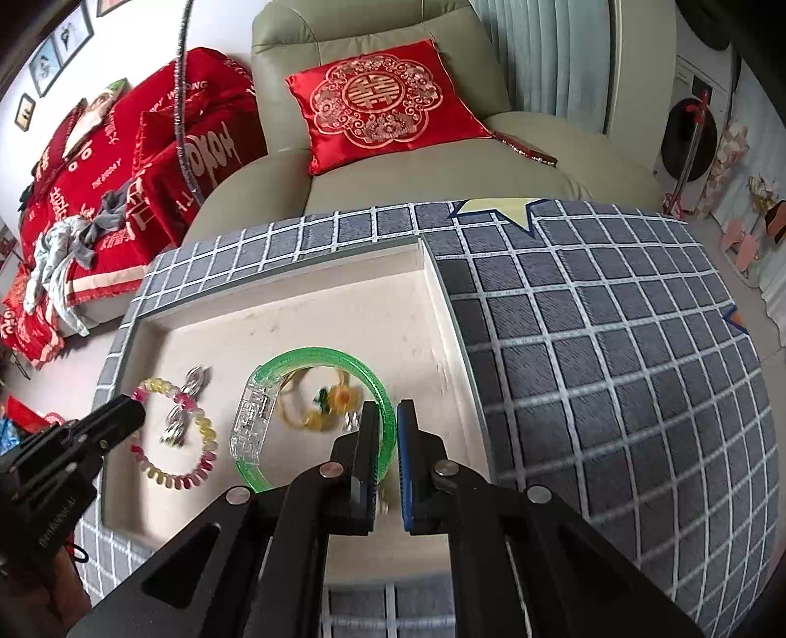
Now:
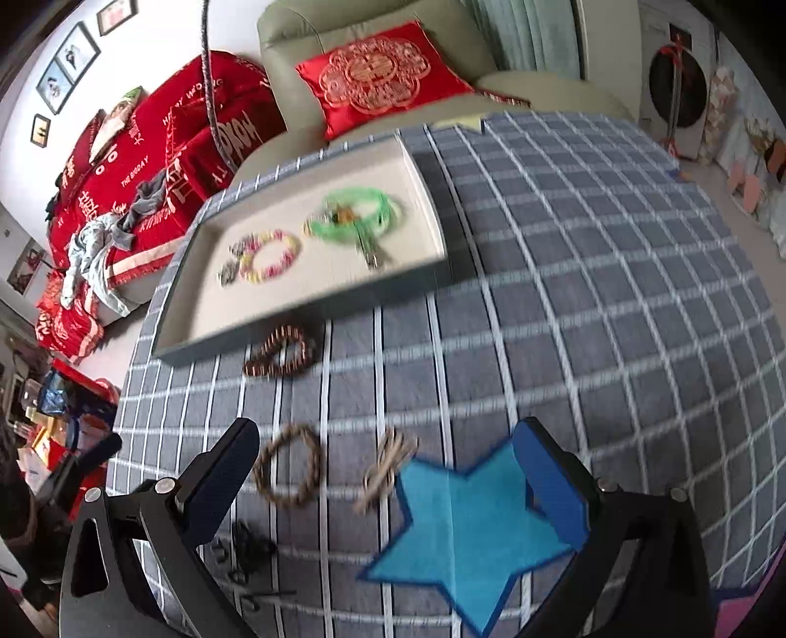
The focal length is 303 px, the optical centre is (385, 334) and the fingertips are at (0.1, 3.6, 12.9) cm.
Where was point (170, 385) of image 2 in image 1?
[112, 538]
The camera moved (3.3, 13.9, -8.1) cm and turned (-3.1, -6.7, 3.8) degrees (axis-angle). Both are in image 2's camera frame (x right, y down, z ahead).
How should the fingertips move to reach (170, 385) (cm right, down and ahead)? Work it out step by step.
Match in image 1: (112, 538)
Lens distortion: too large to triangulate
Depth ≈ 25.8 cm
Right of the camera ≈ -22.7 cm
Down from the camera ≈ 5.4 cm
From the fingertips = (right, down, depth) − fingertips = (-22.7, 5.4, 25.8) − (0.1, 3.6, 12.9) = (-22.8, 1.8, 12.9) cm
Would the fingertips close on that exact spot? no
